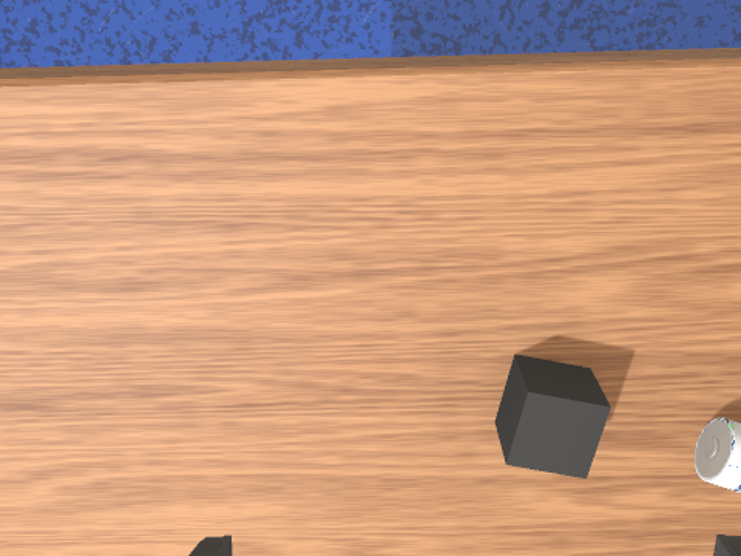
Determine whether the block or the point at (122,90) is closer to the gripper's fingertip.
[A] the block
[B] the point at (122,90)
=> [A] the block
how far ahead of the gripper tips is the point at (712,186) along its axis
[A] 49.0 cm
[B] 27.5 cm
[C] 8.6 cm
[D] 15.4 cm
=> [D] 15.4 cm
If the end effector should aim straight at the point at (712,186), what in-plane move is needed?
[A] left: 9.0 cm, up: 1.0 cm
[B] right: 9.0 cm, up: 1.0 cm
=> [B] right: 9.0 cm, up: 1.0 cm
